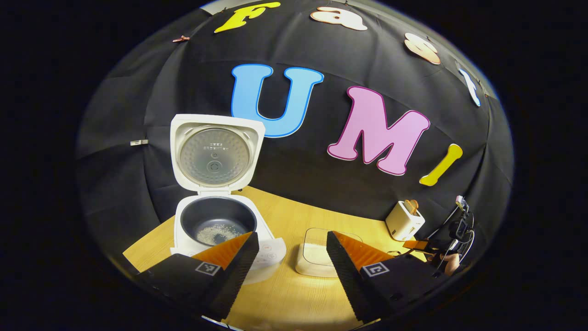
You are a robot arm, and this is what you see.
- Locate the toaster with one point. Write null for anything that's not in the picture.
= 404,220
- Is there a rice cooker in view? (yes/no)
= Yes.
